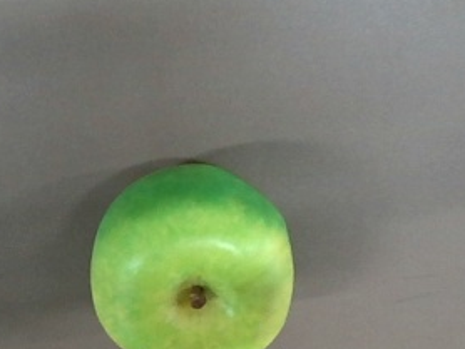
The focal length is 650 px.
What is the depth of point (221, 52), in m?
0.267
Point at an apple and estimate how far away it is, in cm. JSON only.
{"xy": [193, 271], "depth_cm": 23.4}
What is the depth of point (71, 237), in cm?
29.6
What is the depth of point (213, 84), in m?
0.272
